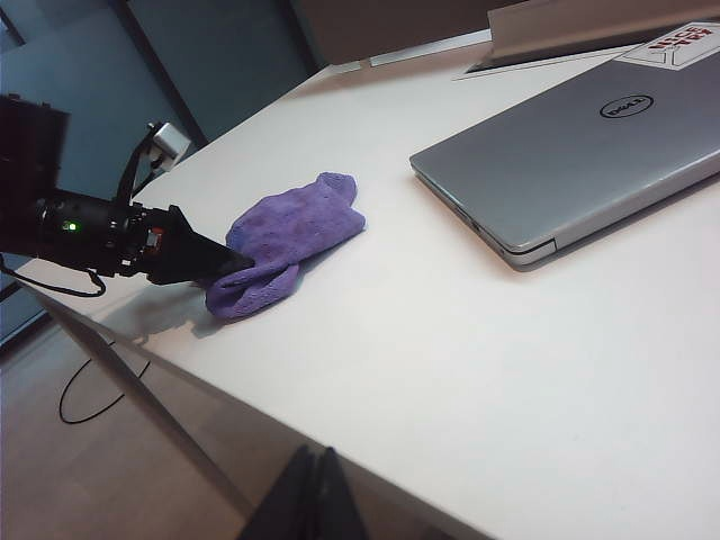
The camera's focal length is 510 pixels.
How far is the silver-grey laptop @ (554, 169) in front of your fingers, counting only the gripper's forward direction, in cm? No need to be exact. 30 cm.
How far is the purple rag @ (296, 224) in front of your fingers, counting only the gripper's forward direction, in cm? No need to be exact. 36 cm.
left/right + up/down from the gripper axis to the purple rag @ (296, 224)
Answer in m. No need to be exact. Left: 0.06 m, then down: 0.13 m.
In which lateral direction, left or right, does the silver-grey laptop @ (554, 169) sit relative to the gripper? Right.
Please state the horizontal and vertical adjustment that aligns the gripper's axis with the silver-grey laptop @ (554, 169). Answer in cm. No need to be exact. Right: 14 cm, then down: 5 cm.
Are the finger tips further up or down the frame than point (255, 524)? Up.
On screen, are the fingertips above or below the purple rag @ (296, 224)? Below.
